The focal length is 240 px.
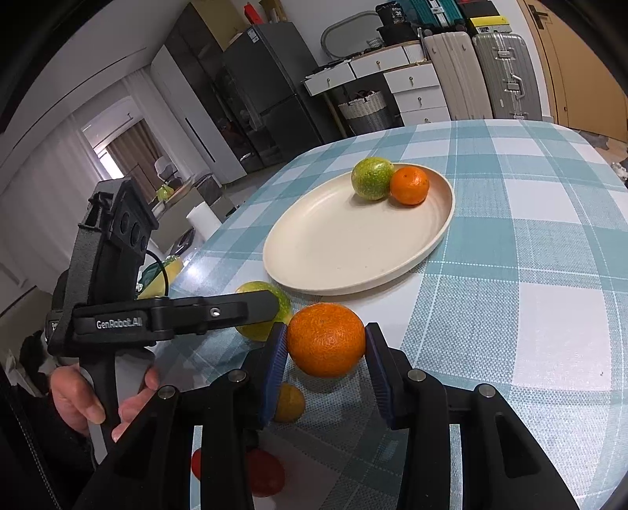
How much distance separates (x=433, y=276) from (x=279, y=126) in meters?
2.19

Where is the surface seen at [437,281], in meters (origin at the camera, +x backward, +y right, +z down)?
(-0.163, 0.082, 0.007)

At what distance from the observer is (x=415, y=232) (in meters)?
0.20

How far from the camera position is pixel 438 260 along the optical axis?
0.17 meters

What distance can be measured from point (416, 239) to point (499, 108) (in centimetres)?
153.4

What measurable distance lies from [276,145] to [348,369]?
100.51 inches

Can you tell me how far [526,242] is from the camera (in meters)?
0.14

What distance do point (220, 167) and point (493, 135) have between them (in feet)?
10.73

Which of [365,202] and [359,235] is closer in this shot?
[359,235]

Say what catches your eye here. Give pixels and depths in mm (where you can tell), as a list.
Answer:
- paper towel roll (204, 219): 607 mm
- plate (341, 251): 231 mm
- yellow-green citrus (283, 304)

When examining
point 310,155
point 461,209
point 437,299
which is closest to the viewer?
point 437,299

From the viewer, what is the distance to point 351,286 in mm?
163

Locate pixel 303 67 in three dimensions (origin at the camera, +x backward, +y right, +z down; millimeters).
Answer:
(-1491, -189, -1738)

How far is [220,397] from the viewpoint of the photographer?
0.06 meters

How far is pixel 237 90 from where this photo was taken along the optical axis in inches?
70.20

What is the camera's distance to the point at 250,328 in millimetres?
169

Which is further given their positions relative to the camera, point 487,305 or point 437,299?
point 437,299

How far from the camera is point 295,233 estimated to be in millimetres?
281
